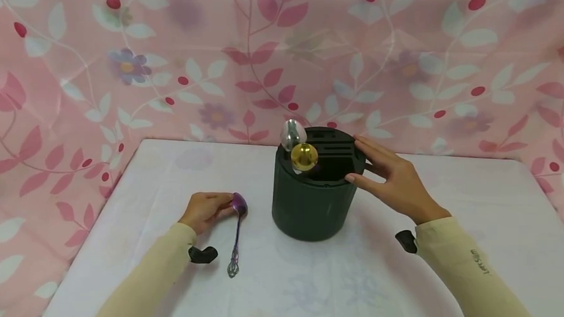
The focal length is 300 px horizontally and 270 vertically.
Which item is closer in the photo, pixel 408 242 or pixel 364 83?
pixel 408 242

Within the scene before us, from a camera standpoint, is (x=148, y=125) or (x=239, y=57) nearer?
(x=239, y=57)

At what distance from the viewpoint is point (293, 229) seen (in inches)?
23.31

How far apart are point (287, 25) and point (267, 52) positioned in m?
0.066

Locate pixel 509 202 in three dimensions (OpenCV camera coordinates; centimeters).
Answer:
(49.3, 10.7, 69.2)

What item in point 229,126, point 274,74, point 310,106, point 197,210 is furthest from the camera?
point 229,126

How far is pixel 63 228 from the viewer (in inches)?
21.07

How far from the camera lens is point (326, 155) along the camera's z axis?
1.638 ft

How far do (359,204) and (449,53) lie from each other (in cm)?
36.1

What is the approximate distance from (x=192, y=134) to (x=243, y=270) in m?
0.427

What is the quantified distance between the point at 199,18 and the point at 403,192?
1.572 feet

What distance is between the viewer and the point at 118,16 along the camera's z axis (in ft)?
1.795

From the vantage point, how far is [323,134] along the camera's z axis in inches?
21.47

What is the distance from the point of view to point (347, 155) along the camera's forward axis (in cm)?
50.1

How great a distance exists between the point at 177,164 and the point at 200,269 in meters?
0.313

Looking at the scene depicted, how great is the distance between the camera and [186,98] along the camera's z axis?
69.8 cm

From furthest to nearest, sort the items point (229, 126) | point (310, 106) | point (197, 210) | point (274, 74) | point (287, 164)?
point (229, 126), point (310, 106), point (274, 74), point (197, 210), point (287, 164)

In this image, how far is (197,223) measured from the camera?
21.14 inches

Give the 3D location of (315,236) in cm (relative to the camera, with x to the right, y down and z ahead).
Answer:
(6.5, 16.9, 58.0)

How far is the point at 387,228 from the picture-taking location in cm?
63.4

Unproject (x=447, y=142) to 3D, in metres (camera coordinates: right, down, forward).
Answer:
(0.398, -0.042, 0.759)

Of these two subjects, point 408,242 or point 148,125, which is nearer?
point 408,242

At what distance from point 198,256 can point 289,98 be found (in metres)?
0.415
